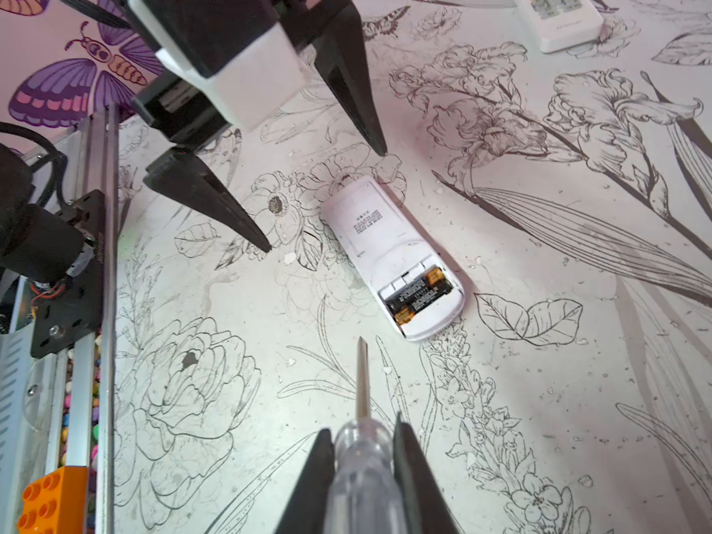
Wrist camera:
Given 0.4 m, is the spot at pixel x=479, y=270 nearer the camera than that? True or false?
True.
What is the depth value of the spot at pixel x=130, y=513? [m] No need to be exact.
0.25 m.
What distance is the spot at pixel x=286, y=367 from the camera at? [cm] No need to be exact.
27 cm.
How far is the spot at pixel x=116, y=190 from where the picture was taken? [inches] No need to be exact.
18 in.
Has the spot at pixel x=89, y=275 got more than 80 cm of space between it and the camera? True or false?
False.
